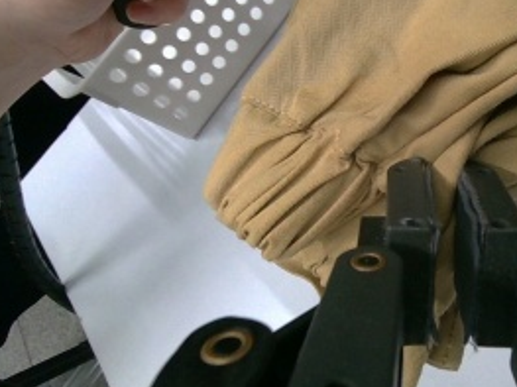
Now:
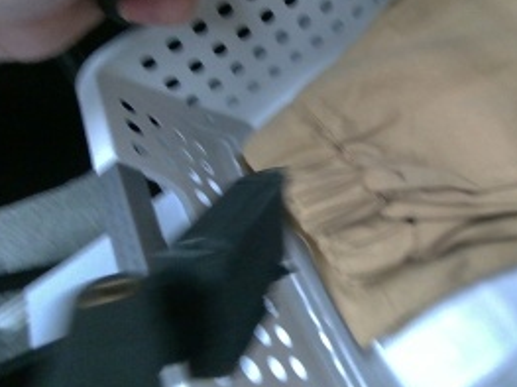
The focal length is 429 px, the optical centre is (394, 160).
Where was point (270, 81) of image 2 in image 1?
hidden
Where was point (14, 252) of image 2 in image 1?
[52, 352]
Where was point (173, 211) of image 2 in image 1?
[89, 107]
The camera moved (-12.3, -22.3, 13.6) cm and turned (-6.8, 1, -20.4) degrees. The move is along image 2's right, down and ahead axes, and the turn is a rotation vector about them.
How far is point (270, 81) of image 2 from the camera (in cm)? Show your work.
Same point in image 1: hidden, so can't triangulate
Estimated depth: about 24.6 cm
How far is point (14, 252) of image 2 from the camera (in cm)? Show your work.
Same point in image 1: (52, 352)
Lens distortion: small
Without the rotation = (52, 352) rotated by (6.8, -1, 20.4) degrees = (13, 169)
Parallax in y = 169 - 252 = -83 px
Pixels from centre = 169 - 160 = 9 px
Depth = (focal length * move down - pixels from centre * move ahead) / parallax = (429 * (-22.3) - 9 * 13.6) / (-83) = (-9566.7 - 122.4) / (-83) = -9689.1 / (-83) = 116.7 cm
